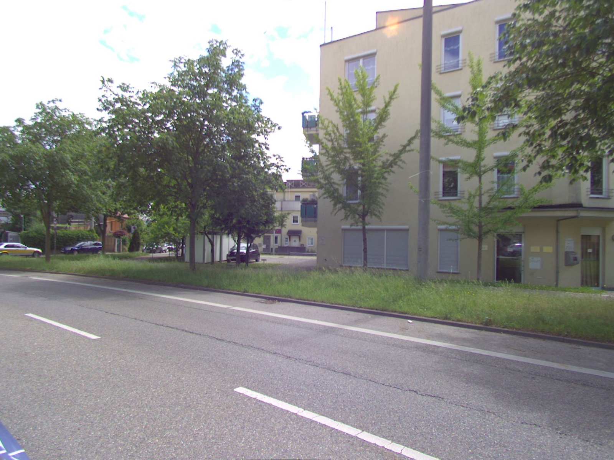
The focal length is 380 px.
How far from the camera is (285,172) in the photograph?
14.4m

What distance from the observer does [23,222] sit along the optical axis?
38.6 m

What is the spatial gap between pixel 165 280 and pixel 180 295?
2.98 meters

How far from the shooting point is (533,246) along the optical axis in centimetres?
1600

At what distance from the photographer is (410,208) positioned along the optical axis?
731 inches

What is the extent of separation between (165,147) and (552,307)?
34.0 feet

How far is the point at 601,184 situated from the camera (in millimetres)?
16305

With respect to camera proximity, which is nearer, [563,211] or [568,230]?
[563,211]

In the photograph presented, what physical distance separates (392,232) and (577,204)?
741 centimetres

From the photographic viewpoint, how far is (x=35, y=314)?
735 cm

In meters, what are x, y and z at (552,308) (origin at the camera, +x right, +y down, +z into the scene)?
(4.72, 1.47, 7.62)

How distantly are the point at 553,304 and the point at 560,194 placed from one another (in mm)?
8966

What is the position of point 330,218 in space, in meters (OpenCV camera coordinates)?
(1.25, -0.62, 20.69)

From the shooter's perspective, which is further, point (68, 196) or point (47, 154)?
point (68, 196)

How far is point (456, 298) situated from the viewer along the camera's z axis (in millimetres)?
8674

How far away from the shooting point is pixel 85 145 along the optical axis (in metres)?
22.3

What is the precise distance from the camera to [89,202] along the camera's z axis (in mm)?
19701

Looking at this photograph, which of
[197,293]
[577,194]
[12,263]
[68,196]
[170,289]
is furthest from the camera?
[12,263]

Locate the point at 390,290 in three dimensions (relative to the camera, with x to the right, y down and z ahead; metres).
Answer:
(2.14, 1.50, 9.92)

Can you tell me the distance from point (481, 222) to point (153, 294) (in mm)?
11056

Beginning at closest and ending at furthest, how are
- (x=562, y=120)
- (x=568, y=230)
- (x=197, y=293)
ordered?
(x=562, y=120) → (x=197, y=293) → (x=568, y=230)

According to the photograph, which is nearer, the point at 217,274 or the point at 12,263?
the point at 217,274

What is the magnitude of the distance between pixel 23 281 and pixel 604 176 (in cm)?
2318
